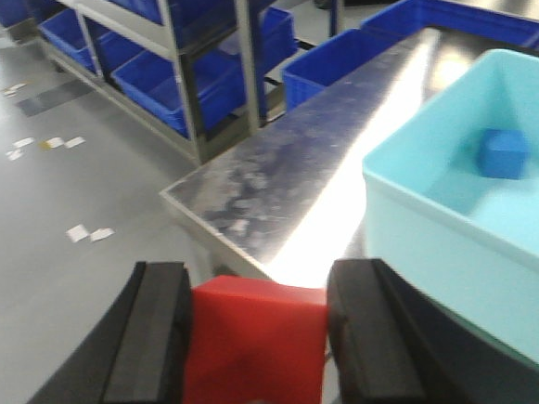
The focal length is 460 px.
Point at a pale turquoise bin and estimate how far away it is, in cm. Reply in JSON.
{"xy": [468, 237], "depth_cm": 29.6}
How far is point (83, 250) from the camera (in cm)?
143.1
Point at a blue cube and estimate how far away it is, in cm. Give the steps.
Location: (503, 154)
Edge pixels: (502, 177), (504, 130)
Size in pixels = √((504 − 502)² + (177 − 130)²) = 47 px
Actual size ≈ 4.6 cm
Depth = focal length × actual size / size in pixels = 460 × 4.6 / 47 = 45.0 cm
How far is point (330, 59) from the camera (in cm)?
125.2
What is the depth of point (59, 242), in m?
1.460
